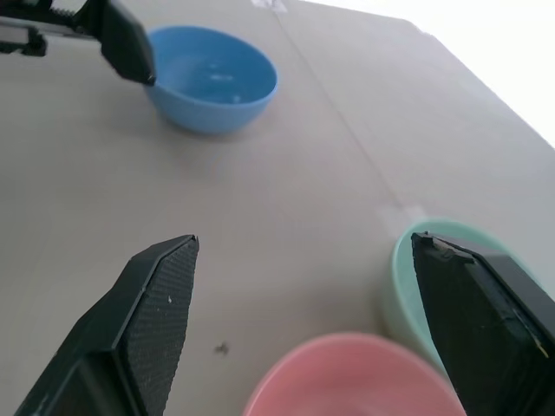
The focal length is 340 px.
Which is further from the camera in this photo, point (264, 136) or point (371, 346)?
point (264, 136)

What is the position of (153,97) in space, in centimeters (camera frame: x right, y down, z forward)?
(-9.8, -9.1, 28.0)

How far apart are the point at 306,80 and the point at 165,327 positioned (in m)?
0.433

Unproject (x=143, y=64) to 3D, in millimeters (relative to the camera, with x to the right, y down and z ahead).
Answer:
(-76, -84, 200)

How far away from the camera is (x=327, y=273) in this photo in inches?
10.95

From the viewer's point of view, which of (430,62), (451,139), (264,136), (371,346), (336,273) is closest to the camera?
(371,346)

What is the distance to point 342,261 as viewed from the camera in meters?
0.290

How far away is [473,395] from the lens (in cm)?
7.0

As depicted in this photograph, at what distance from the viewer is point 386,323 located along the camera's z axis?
0.851 ft

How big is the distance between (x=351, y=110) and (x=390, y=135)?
59 mm

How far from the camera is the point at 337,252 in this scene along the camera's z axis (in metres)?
0.294

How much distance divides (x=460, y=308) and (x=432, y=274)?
0.048ft

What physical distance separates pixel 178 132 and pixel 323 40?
1.132 feet

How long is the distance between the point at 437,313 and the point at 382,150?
1.139 feet

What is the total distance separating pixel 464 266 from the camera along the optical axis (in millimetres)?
73

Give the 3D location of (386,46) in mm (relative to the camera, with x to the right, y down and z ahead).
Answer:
(205, -292, 613)

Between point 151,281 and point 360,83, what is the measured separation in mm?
489

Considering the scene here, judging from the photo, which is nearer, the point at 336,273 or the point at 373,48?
the point at 336,273

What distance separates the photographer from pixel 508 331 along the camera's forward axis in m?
0.060

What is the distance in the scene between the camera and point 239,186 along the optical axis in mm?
306

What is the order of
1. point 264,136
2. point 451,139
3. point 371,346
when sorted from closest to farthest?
point 371,346 → point 264,136 → point 451,139

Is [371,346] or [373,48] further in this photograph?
[373,48]

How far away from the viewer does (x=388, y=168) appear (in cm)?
38.8
